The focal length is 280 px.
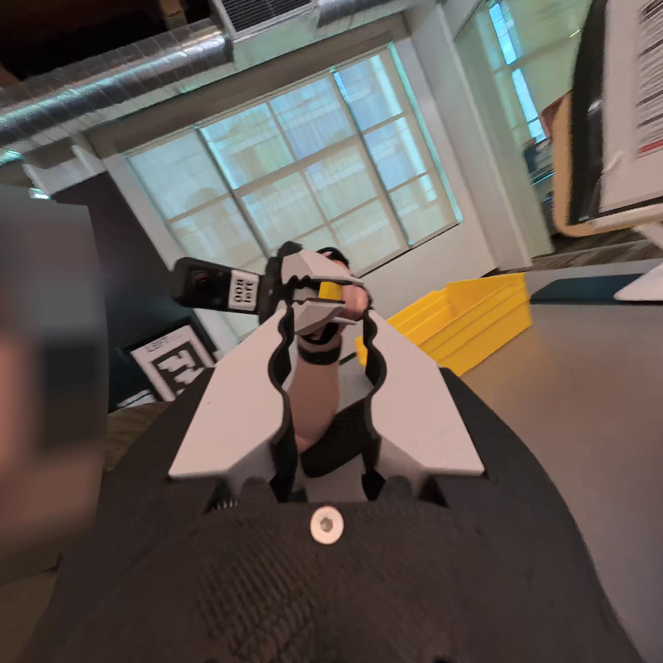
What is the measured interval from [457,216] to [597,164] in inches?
131.88

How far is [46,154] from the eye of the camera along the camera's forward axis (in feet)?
7.114

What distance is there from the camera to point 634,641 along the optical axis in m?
0.162

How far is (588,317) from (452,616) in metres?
0.592

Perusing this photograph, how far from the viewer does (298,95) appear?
2.881 m

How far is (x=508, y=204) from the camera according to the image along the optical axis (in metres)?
2.958

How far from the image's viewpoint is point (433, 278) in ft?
10.893

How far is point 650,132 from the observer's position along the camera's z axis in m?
0.363

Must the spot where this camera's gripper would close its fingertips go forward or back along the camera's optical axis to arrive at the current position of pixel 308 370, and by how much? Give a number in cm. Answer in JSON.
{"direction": "forward", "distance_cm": 26.6}

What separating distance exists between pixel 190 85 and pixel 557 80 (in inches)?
169.40

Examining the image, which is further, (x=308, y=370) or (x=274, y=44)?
(x=274, y=44)

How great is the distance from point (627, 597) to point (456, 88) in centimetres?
387.9

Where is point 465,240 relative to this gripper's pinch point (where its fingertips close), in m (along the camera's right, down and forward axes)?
(1.629, -1.088, 3.213)

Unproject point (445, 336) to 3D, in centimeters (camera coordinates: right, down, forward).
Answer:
(19.0, 0.9, 46.1)

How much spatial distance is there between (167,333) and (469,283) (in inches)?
32.79

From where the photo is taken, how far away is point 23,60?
6.693ft

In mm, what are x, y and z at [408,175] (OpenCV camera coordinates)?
(886, -1802, 3208)

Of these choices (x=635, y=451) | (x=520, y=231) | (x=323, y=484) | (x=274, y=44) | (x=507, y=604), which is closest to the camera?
(x=507, y=604)

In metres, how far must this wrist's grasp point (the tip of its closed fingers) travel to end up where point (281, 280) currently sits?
0.104

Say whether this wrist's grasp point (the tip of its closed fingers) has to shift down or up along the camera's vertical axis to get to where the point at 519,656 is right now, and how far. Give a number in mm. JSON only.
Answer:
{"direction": "down", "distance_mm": 57}

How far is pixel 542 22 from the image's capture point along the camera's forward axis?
3351 mm

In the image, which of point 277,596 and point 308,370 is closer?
point 277,596

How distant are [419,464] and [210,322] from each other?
3.031 m

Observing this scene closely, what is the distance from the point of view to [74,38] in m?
2.072

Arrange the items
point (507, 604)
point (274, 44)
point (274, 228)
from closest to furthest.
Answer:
point (507, 604), point (274, 44), point (274, 228)

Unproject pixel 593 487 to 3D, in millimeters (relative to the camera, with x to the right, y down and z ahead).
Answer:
(228, 136, 242)
